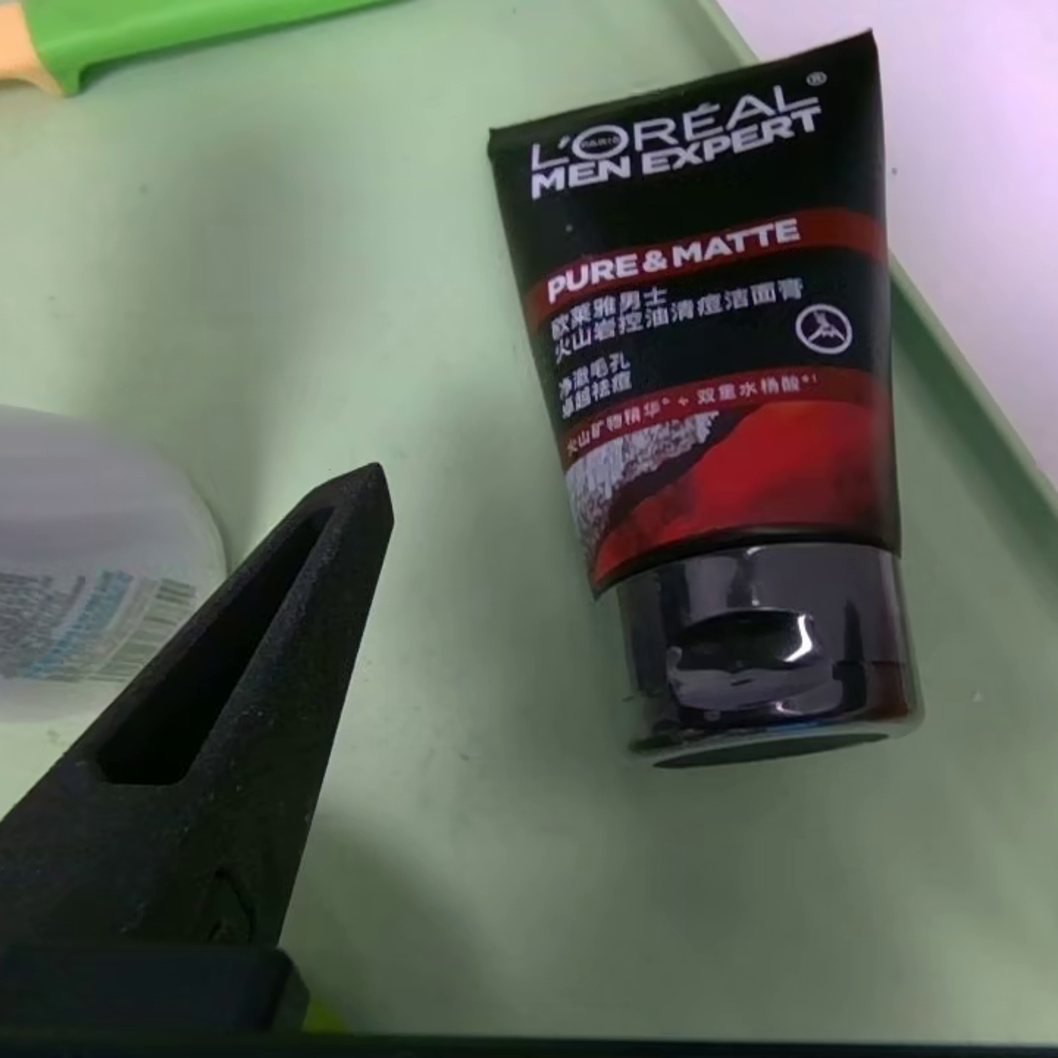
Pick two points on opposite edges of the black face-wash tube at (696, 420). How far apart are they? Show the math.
Physical size ≈ 5.4 cm
Endpoints: (559, 450), (891, 379)
Size in the image = √((891 − 559)² + (450 − 379)²) = 340 px
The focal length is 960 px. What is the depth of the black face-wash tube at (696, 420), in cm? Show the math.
Distance from the camera = focal length × physical size ÷ size in the image = 960 × 5.4 ÷ 340 = 15.2 cm
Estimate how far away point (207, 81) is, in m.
0.191
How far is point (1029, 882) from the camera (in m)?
0.174
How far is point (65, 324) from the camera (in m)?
0.181
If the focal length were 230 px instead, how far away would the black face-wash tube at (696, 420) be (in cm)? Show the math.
Distance from the camera = focal length × physical size ÷ size in the image = 230 × 5.4 ÷ 340 = 3.7 cm
